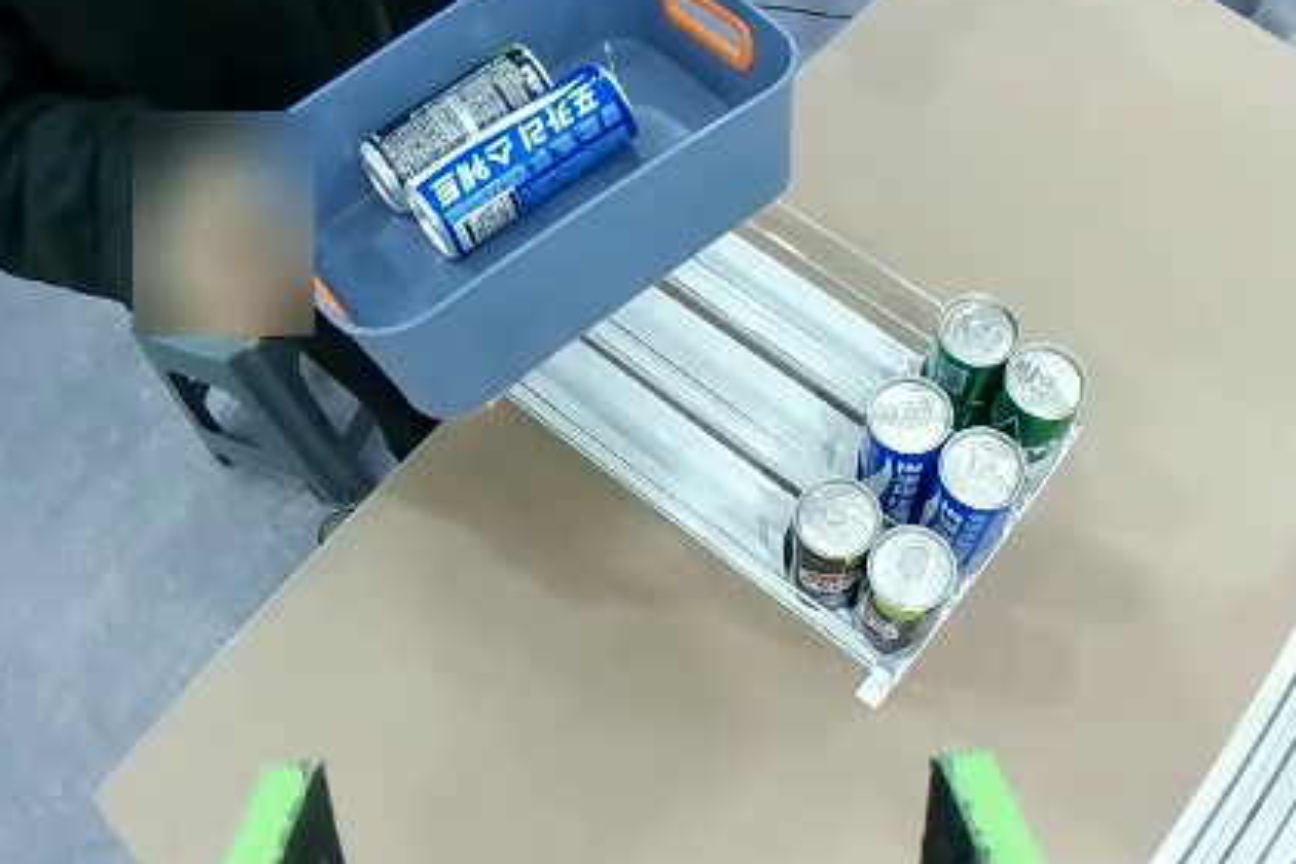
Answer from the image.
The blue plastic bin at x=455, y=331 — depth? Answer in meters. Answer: About 0.532 m
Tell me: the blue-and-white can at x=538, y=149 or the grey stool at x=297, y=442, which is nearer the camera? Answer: The blue-and-white can
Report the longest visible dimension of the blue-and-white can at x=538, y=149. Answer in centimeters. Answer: About 13.3 cm
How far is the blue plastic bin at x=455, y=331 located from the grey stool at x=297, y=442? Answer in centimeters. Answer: About 117.7 cm
